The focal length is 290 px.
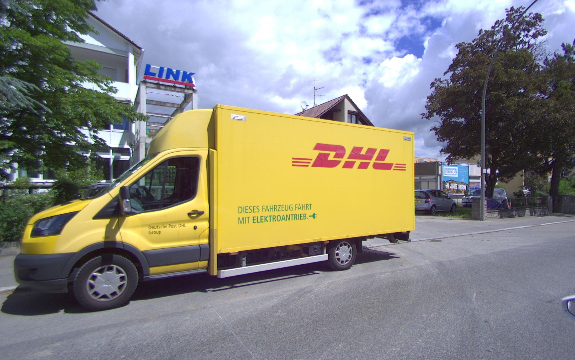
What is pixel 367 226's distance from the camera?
6.00 meters

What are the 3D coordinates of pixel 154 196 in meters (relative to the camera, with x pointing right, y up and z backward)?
(-1.90, -0.20, -4.14)

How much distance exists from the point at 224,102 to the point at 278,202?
1743 mm

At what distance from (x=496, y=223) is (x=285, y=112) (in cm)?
1217

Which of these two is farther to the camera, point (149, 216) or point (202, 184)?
point (202, 184)

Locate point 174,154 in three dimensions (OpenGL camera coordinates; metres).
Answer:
(-1.65, 0.38, -4.22)

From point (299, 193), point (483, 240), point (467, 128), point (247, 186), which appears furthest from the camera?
point (467, 128)

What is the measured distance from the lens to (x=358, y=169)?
19.2 ft

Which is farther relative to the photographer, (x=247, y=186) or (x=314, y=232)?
(x=314, y=232)

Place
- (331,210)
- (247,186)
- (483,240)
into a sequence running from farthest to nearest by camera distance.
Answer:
(483,240) → (331,210) → (247,186)

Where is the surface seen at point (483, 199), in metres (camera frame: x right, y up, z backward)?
(11.78, -1.03, -17.92)

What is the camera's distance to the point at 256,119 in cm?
471

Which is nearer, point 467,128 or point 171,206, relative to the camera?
point 171,206

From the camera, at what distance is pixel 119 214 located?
3838 millimetres

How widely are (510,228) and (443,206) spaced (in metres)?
8.62

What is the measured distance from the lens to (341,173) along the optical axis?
5640 millimetres

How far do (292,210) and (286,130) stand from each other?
4.30 ft

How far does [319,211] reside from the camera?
17.6 ft

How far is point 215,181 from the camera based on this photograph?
4.38 metres

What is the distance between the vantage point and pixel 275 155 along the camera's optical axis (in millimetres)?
4942

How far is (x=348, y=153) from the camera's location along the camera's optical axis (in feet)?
18.8

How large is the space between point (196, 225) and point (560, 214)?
21.0 metres

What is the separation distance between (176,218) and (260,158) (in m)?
1.55
